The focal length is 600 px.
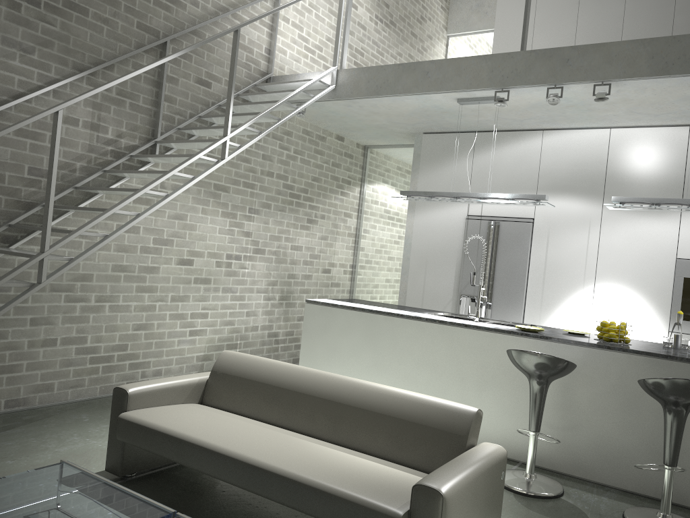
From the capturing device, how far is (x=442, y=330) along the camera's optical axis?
4889mm

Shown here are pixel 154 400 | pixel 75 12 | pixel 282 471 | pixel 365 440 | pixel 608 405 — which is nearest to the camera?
pixel 282 471

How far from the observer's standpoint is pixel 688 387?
11.0ft

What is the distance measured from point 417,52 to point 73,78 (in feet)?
20.1

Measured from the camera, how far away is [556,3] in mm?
8515

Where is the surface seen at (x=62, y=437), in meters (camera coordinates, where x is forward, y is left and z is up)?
(4.06, 1.92, -1.21)

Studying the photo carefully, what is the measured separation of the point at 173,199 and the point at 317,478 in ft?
12.0

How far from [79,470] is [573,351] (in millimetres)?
3292

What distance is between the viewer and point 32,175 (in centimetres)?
448

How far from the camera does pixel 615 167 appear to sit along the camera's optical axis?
19.7 feet

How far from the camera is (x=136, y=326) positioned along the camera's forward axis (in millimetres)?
5387

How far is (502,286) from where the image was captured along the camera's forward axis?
6529 millimetres

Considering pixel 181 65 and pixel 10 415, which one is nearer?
pixel 10 415

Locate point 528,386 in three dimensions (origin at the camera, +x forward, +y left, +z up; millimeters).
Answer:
(4493, -1381, -960)

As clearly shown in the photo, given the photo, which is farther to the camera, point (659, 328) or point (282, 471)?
point (659, 328)

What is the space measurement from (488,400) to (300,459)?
2.22 meters

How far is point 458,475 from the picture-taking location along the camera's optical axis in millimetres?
2544

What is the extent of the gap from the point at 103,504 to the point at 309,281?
5.10 metres

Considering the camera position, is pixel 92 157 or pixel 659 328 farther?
pixel 659 328

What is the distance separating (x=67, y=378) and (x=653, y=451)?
443 centimetres

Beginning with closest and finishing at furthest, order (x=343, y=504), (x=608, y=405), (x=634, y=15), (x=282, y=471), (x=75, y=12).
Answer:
(x=343, y=504), (x=282, y=471), (x=608, y=405), (x=75, y=12), (x=634, y=15)

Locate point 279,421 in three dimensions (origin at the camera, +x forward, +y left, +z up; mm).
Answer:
(3532, 384, -958)

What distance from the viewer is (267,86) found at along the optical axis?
628cm
